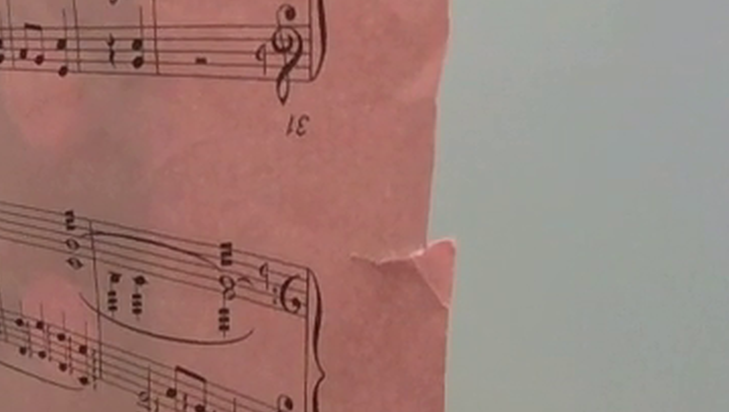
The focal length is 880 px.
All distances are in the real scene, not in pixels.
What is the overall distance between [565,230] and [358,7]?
1.191ft

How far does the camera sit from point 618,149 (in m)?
0.44

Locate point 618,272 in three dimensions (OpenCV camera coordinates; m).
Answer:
(0.116, 0.032, 0.446)

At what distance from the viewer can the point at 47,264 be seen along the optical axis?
150 mm

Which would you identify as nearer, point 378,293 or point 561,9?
point 378,293

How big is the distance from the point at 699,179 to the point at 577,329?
0.304 ft

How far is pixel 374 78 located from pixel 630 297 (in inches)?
14.17

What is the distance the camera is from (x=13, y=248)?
0.15 metres

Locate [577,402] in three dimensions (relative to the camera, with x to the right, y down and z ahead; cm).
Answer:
(10.4, 9.9, 46.8)

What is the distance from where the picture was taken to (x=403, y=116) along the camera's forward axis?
110 mm

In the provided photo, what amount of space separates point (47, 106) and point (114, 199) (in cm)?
2.0

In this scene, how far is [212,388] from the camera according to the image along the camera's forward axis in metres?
0.14

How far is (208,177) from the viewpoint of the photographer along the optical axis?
0.13 m

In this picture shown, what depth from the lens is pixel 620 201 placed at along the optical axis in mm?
441

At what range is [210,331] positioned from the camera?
0.13 metres

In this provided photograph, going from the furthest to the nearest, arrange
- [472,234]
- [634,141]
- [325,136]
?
1. [472,234]
2. [634,141]
3. [325,136]

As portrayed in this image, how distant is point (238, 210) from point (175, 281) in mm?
18

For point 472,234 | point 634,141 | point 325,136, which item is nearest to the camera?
point 325,136

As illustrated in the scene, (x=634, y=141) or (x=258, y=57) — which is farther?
(x=634, y=141)

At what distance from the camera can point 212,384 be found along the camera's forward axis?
13.6cm

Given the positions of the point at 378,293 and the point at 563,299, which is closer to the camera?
the point at 378,293

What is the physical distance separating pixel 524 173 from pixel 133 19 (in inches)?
14.00

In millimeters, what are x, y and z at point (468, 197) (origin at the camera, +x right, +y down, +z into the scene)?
(51, -4, 482)
